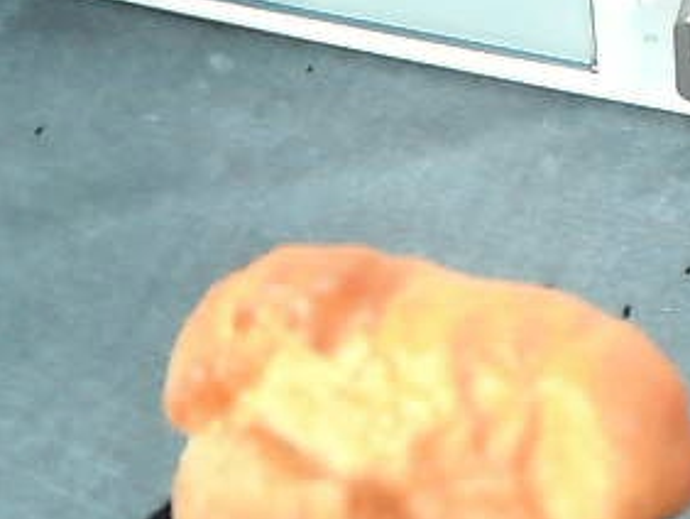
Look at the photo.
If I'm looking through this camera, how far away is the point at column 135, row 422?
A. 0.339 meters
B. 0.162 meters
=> A
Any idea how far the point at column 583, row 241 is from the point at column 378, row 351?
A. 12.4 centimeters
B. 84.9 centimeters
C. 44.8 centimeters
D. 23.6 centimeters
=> D
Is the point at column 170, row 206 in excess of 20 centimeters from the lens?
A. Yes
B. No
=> A
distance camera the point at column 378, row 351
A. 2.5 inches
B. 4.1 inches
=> B
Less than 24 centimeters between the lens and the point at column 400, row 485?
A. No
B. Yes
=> B
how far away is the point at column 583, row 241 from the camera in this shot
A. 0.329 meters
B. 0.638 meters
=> A
